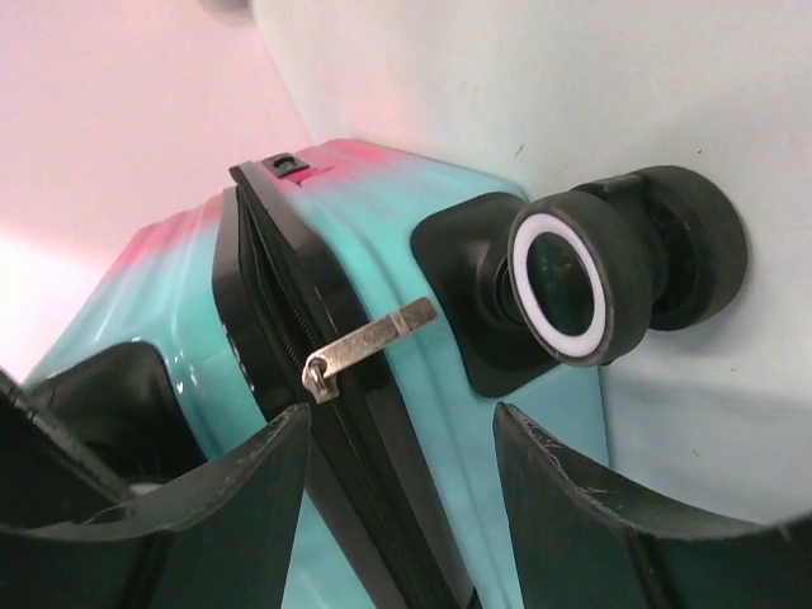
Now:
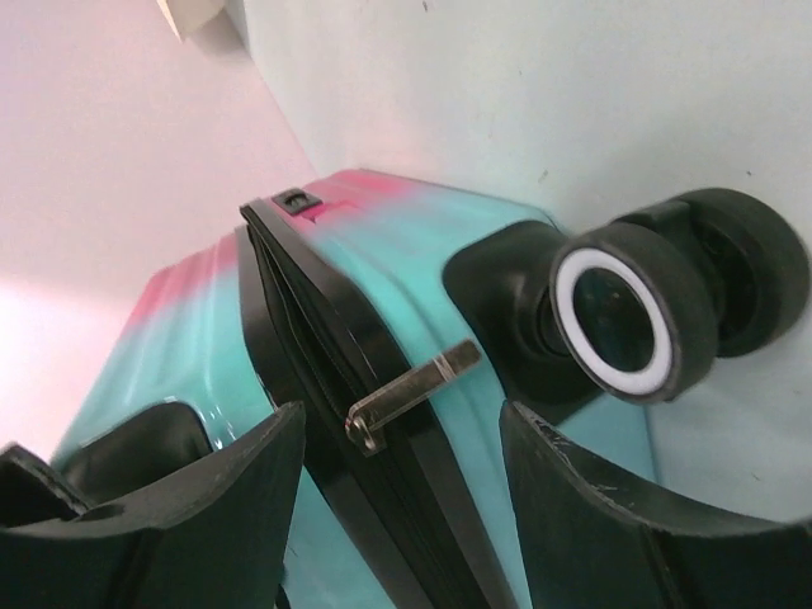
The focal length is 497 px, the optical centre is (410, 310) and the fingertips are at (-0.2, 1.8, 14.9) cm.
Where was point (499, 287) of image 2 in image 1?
[464, 253]
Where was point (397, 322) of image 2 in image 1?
[361, 279]
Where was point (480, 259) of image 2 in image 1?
[448, 226]
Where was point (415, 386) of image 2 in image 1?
[370, 338]
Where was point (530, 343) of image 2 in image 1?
[490, 309]
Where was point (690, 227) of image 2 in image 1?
[641, 201]
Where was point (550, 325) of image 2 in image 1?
[508, 291]
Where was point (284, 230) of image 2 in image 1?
[269, 190]
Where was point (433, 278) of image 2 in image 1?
[401, 240]
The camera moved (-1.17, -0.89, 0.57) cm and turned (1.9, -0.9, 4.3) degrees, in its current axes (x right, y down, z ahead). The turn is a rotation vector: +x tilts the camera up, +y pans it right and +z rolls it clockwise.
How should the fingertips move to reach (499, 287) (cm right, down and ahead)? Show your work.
In image 1: (464, 253)
Lens distortion: small
Without the rotation = (464, 253) rotated by (-1.9, 0.9, -4.3) degrees = (468, 265)
Disparity in x = 468 - 499 = -31 px
Pixels from centre = 468 - 410 = 58 px
Depth = (focal length * move right - pixels from centre * move ahead) / disparity = (497 * (-1.17) - 58 * 0.57) / (-31) = (-581.49 - 33.06) / (-31) = -614.55 / (-31) = 19.8 cm
Right of the camera = (x - centre x) * depth / focal length = (499 - 410) * 19.8 / 497 = 3.5 cm
Down from the camera = (y - centre y) * depth / focal length = (287 - 310) * 19.8 / 497 = -0.9 cm
Offset = (right, down, depth) - fingertips = (3.5, -0.9, 19.8) - (-0.2, 1.8, 14.9) = (3.7, -2.7, 4.9) cm
Between the fingers? no
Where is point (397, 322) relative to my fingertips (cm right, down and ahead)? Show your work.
In image 1: (361, 279)
Lens distortion: small
Without the rotation = (361, 279) rotated by (-1.9, 0.9, -4.3) degrees = (367, 299)
Disparity in x = 367 - 397 = -30 px
Pixels from centre = 367 - 410 = -43 px
Depth = (focal length * move right - pixels from centre * move ahead) / disparity = (497 * (-1.17) - (-43) * 0.57) / (-30) = (-581.49 - (-24.51)) / (-30) = -556.98 / (-30) = 18.6 cm
Right of the camera = (x - centre x) * depth / focal length = (397 - 410) * 18.6 / 497 = -0.5 cm
Down from the camera = (y - centre y) * depth / focal length = (322 - 310) * 18.6 / 497 = 0.4 cm
Offset = (right, down, depth) - fingertips = (-0.5, 0.4, 18.6) - (-0.2, 1.8, 14.9) = (-0.3, -1.4, 3.7) cm
Between the fingers? no
